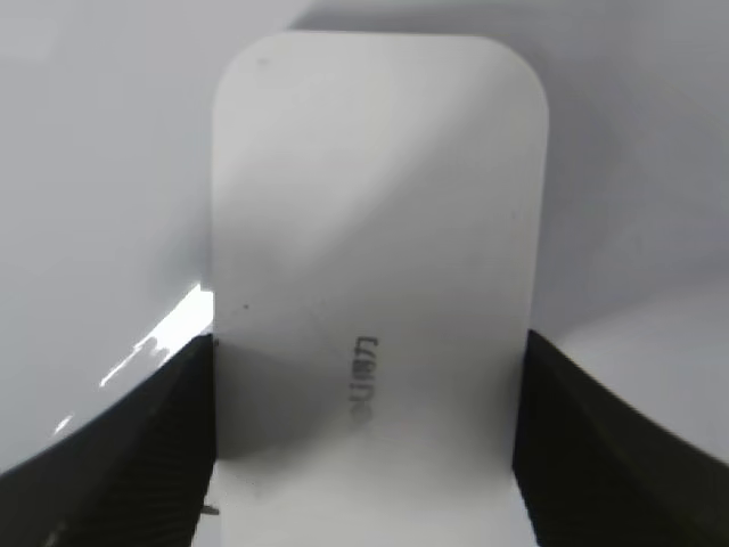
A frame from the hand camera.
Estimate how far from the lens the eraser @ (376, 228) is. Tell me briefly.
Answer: Roughly 10.9 centimetres from the viewpoint.
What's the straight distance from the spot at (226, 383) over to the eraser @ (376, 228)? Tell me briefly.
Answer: Just about 4.5 centimetres.
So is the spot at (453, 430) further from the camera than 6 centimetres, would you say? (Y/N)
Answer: Y
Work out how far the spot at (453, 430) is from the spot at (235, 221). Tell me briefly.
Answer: About 6.1 centimetres.
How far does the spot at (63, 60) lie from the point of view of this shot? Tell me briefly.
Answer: The depth is 14.0 centimetres.
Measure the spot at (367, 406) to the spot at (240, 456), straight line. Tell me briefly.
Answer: Somewhere around 2.9 centimetres.
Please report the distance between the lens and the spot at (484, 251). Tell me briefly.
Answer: Depth: 10.9 centimetres.
